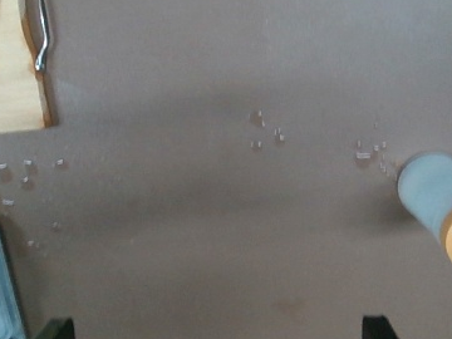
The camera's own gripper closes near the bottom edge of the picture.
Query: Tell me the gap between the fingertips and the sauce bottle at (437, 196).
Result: 315 millimetres
